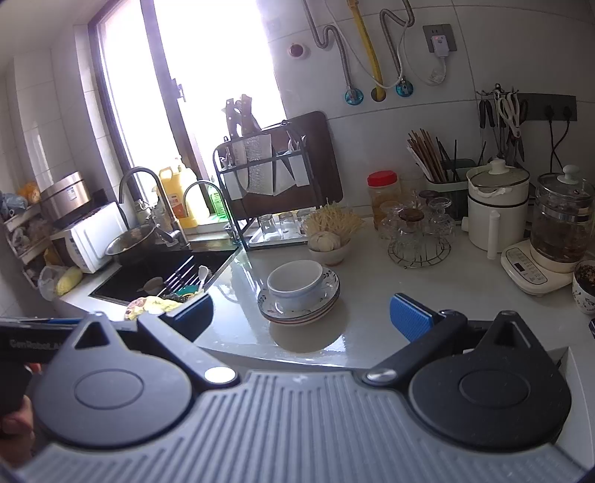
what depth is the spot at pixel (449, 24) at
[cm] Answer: about 54.6 centimeters
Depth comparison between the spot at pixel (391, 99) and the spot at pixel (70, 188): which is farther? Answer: the spot at pixel (70, 188)
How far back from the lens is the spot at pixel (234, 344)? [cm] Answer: about 53.9 centimeters
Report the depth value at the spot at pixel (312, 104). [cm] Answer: about 80.3 centimeters
